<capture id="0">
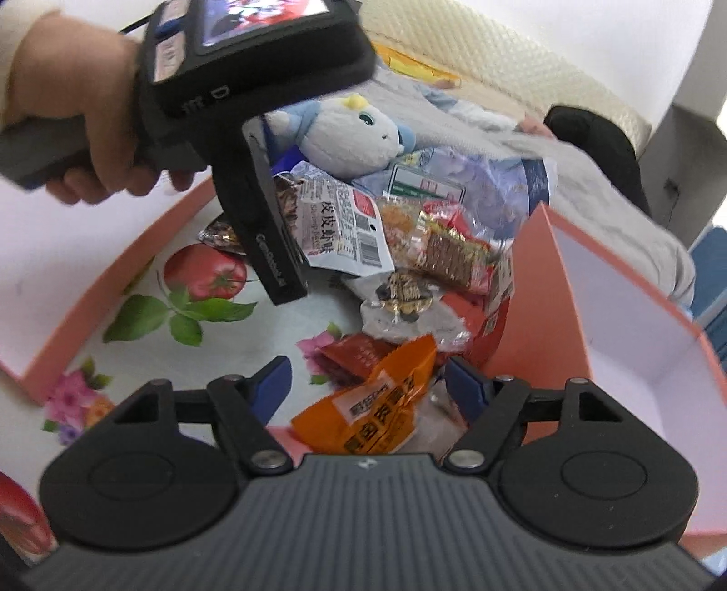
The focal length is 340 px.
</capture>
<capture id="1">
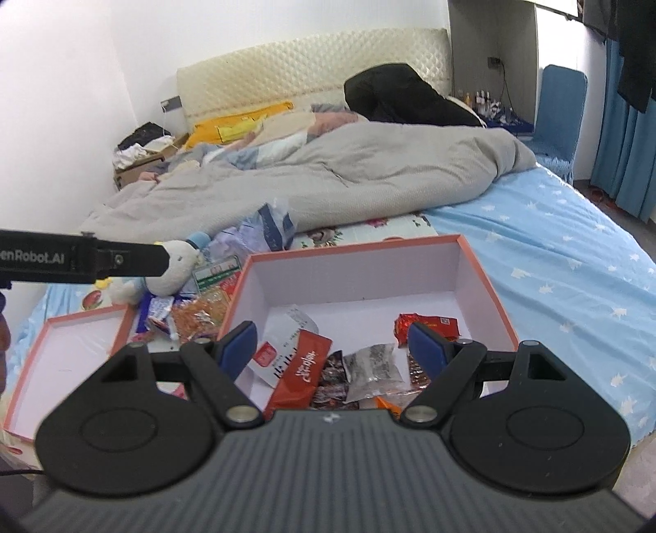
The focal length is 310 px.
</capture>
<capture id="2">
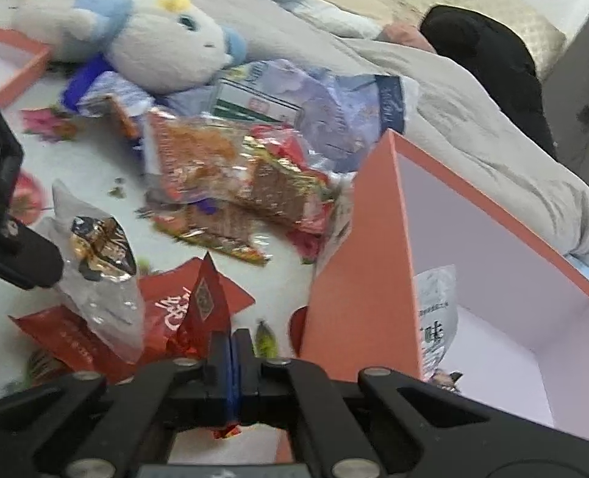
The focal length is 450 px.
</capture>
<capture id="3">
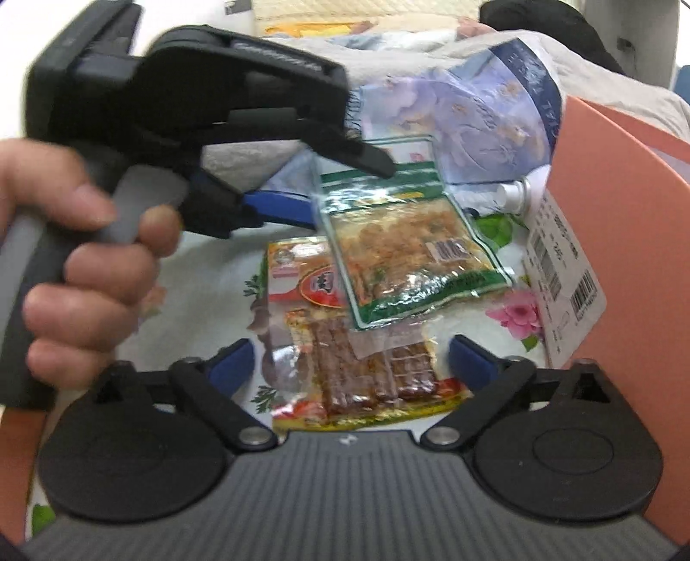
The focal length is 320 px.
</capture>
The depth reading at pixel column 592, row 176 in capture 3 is 10.4 cm.
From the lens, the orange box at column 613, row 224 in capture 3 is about 9.0 cm away.
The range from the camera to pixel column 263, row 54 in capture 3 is 10.1 cm.
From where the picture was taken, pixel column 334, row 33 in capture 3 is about 106.3 cm away.
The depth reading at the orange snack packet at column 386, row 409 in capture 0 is 17.2 cm.
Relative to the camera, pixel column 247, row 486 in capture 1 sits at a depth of 3.7 cm.
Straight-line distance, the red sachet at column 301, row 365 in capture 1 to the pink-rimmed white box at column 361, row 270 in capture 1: 18.0 cm.
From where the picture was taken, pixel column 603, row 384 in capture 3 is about 6.6 cm away.
